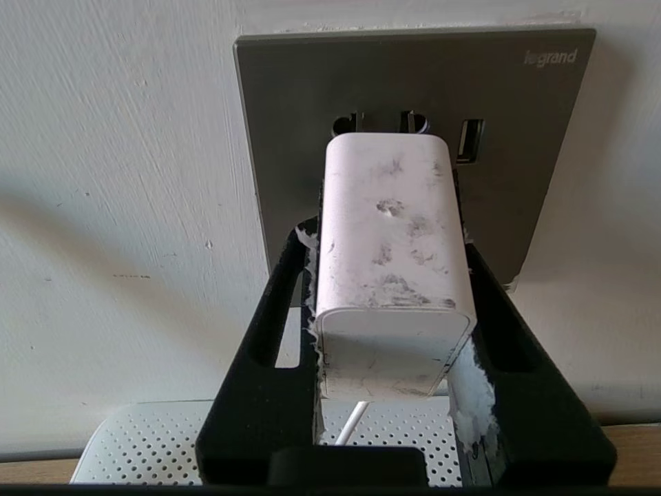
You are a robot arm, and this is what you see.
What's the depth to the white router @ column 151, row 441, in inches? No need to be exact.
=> 8 in.
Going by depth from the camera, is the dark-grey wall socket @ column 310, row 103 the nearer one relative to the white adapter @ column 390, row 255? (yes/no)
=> No.
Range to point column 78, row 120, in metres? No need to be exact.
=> 0.12 m.
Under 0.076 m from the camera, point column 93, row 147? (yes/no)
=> No.
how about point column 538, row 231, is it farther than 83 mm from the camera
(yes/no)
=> Yes.
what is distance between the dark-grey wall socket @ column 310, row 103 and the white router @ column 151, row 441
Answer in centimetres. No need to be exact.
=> 16 cm.
